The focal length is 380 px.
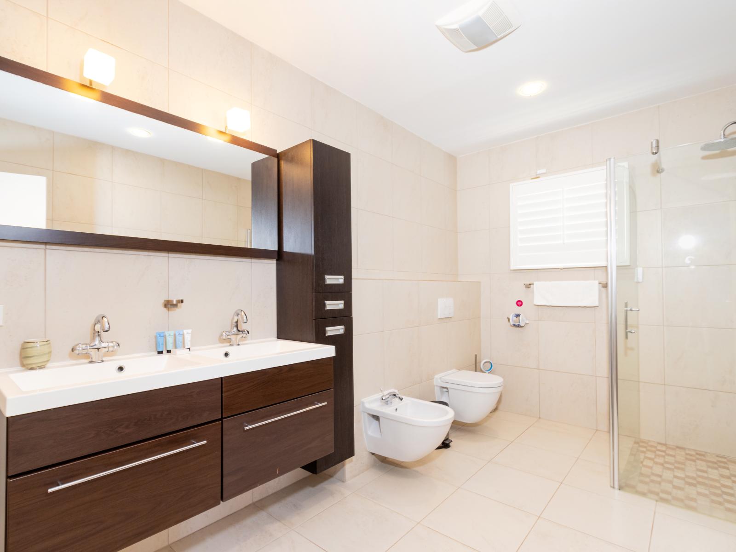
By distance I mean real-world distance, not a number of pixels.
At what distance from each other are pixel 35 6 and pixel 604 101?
3.27m

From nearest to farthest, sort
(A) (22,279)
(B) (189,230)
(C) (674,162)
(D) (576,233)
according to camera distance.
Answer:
(A) (22,279), (B) (189,230), (C) (674,162), (D) (576,233)

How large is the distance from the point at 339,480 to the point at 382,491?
0.28m

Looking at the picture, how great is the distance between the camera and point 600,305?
9.78ft

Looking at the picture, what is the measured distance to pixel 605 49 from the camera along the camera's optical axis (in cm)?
217

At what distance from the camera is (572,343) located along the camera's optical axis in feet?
10.2

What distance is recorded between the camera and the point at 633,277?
220 centimetres

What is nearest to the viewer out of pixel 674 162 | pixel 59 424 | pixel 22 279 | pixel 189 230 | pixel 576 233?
pixel 59 424

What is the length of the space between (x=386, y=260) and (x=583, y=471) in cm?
186

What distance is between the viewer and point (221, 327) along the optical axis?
1.90m

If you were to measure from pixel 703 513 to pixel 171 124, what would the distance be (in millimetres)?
3143

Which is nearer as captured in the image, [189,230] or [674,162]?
[189,230]

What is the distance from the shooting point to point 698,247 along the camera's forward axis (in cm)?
207

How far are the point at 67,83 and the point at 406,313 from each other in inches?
85.4

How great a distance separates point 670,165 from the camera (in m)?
2.14

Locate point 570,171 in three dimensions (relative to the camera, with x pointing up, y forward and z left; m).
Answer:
(0.87, 3.14, -1.69)

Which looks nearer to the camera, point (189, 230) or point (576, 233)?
point (189, 230)

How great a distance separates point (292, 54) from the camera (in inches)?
86.0

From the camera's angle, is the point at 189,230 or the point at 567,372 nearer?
the point at 189,230

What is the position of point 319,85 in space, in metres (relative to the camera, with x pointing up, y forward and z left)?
(1.24, 2.44, 0.31)

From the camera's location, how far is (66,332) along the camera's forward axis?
4.69ft

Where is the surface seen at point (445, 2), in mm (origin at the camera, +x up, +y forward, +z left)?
(1309, 1797, -373)

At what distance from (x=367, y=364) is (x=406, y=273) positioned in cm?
94
